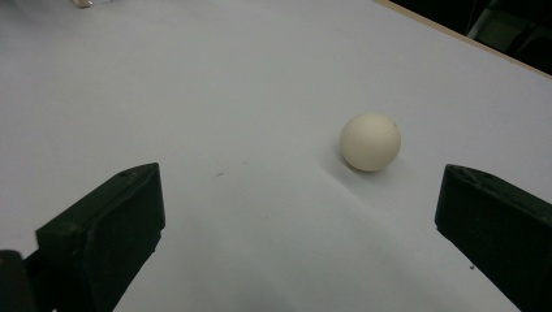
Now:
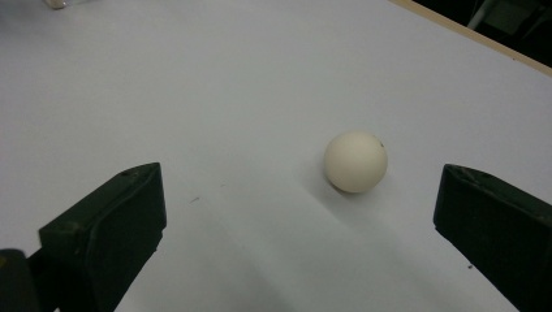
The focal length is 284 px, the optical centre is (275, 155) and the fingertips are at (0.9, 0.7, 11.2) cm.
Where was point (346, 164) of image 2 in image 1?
[362, 142]
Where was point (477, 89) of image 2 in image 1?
[478, 87]
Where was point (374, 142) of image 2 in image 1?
[387, 122]
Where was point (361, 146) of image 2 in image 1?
[375, 125]
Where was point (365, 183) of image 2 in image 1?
[380, 161]
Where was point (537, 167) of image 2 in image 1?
[538, 158]
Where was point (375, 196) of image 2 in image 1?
[389, 176]
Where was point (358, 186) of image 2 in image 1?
[373, 164]
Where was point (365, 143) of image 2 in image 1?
[379, 123]
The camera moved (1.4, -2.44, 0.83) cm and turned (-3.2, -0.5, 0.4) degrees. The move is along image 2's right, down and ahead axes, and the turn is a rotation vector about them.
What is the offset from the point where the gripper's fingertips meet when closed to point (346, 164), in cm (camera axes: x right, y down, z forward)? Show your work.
In image 1: (362, 142)
Lens distortion: small
Without the rotation = (362, 142) rotated by (3.2, 0.5, -0.4) degrees = (365, 125)
Parallax in y = 125 − 164 = -39 px
Pixels from centre = 125 − 155 = -30 px
Depth = (focal length × move down − pixels from centre × move ahead) / parallax = (284 × (-2.44) − (-30) × 0.83) / (-39) = (-692.96 − (-24.9)) / (-39) = -668.06 / (-39) = 17.1 cm
Right of the camera = (x − centre x) × depth / focal length = (346 − 275) × 17.1 / 284 = 4.3 cm
Down from the camera = (y − centre y) × depth / focal length = (164 − 155) × 17.1 / 284 = 0.5 cm
From the fingertips = (right, down, depth) − fingertips = (4.3, 0.5, 17.1) − (0.9, 0.7, 11.2) = (3.4, -0.2, 5.9) cm
Between the fingers? no
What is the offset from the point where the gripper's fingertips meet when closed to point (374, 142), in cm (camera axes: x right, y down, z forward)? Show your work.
In image 1: (387, 122)
Lens distortion: small
Without the rotation = (387, 122) rotated by (3.2, 0.5, -0.4) degrees = (391, 105)
Parallax in y = 105 − 142 = -37 px
Pixels from centre = 105 − 155 = -50 px
Depth = (focal length × move down − pixels from centre × move ahead) / parallax = (284 × (-2.44) − (-50) × 0.83) / (-37) = (-692.96 − (-41.5)) / (-37) = -651.46 / (-37) = 17.6 cm
Right of the camera = (x − centre x) × depth / focal length = (374 − 275) × 17.6 / 284 = 6.1 cm
Down from the camera = (y − centre y) × depth / focal length = (142 − 155) × 17.6 / 284 = -0.8 cm
From the fingertips = (right, down, depth) − fingertips = (6.1, -0.8, 17.6) − (0.9, 0.7, 11.2) = (5.2, -1.5, 6.4) cm
Between the fingers? no
